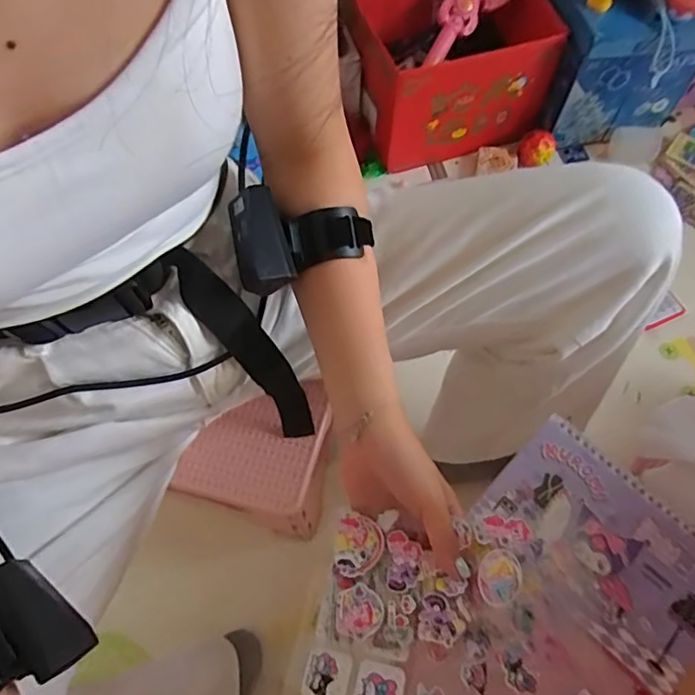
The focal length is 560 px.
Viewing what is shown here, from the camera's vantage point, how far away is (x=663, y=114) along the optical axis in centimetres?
103.9

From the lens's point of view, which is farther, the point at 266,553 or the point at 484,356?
the point at 266,553

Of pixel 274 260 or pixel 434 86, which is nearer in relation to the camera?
pixel 274 260

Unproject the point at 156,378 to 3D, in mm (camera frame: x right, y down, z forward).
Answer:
(-137, 22, 404)

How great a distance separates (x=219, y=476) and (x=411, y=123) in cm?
64.1

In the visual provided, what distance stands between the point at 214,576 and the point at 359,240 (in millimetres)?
506

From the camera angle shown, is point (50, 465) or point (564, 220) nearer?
point (50, 465)

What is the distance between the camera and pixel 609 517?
473 millimetres

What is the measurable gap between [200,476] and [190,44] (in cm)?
40.8

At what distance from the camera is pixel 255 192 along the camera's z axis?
378mm

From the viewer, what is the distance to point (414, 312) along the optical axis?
471 millimetres

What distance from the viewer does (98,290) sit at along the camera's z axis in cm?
33.6

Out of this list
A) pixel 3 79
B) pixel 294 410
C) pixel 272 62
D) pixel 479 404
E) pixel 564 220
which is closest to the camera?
pixel 3 79

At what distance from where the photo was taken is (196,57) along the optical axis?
0.796ft

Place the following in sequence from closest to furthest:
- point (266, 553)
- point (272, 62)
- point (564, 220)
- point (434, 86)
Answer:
point (272, 62) < point (564, 220) < point (266, 553) < point (434, 86)

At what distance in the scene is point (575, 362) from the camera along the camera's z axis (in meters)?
0.50

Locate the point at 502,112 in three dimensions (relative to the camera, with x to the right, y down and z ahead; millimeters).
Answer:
(269, -407, 955)

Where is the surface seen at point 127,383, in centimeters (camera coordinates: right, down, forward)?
(-15.5, 2.5, 39.7)

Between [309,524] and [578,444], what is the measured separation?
1.173 ft

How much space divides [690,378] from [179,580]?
76.0 cm

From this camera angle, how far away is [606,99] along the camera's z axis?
3.009 feet

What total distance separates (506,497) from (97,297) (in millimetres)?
361

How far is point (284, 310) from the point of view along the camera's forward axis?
471 mm
